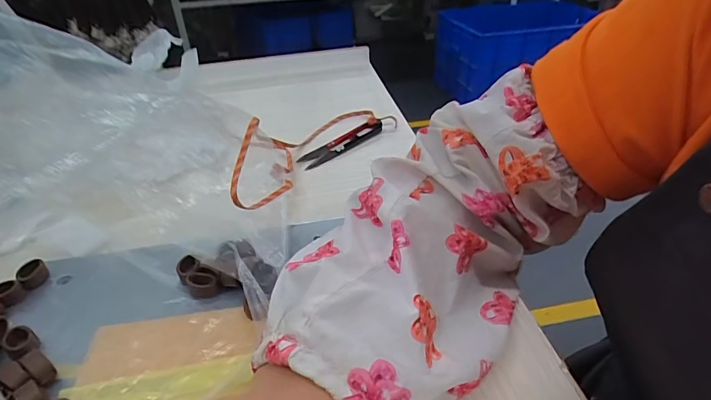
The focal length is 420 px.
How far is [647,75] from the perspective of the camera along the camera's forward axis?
18.7 cm

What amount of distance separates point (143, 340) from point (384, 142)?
286 mm

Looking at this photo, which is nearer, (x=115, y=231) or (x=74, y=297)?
(x=74, y=297)

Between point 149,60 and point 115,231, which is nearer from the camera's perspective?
point 115,231

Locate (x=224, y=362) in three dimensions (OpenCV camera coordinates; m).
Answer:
(-0.074, 0.091, 0.238)

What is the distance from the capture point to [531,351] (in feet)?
0.789

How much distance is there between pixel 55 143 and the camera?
1.120 feet

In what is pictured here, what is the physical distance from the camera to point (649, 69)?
185mm

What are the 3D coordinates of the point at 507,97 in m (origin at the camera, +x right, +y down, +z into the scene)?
(0.084, -0.057, 0.235)

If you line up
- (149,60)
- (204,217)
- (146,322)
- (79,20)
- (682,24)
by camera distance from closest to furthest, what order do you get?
(682,24) < (146,322) < (204,217) < (149,60) < (79,20)

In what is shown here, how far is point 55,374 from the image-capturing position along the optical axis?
23.4 centimetres

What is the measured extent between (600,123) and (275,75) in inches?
18.67

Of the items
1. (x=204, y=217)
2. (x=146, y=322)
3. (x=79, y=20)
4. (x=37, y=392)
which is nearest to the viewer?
(x=37, y=392)

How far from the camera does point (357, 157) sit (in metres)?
0.419

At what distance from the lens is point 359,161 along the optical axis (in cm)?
41.4

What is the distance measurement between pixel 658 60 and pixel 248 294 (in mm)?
241

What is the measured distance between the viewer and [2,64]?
312mm

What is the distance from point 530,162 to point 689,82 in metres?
0.071

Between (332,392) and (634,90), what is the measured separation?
7.31 inches

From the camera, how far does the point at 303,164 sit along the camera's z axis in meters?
0.409

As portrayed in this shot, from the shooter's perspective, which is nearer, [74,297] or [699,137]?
[699,137]

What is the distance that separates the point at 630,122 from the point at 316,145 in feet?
0.957

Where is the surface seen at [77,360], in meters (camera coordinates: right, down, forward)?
(-0.159, 0.092, 0.242)
